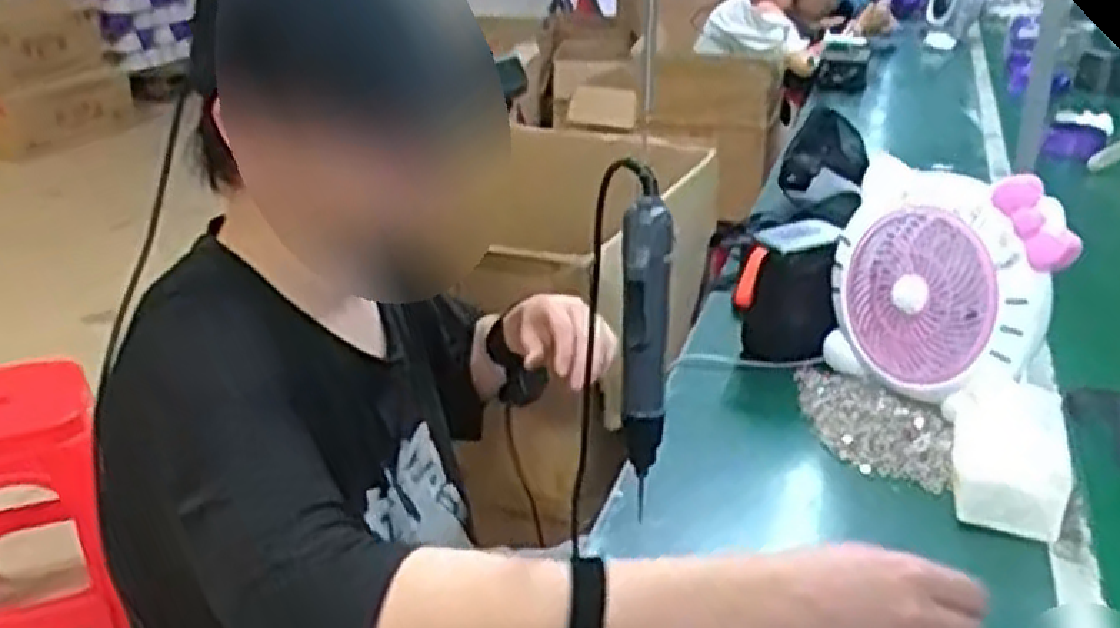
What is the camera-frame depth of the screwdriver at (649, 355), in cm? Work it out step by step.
Edge pixels: (641, 194), (639, 510)
True size across the line of sight ≈ 22.6 cm
Apparent size = sqrt((641 - 639)^2 + (510 - 194)^2) = 316 px
Focal length ≈ 1090 px
Distance from the camera = focal length * true size / apparent size = 1090 * 22.6 / 316 = 78.0 cm
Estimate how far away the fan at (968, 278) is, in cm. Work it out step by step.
Edge pixels: (1020, 173), (934, 403)
True size across the line of sight ≈ 26.1 cm
Apparent size = sqrt((1020 - 934)^2 + (403 - 173)^2) = 246 px
Distance from the camera = focal length * true size / apparent size = 1090 * 26.1 / 246 = 115.6 cm
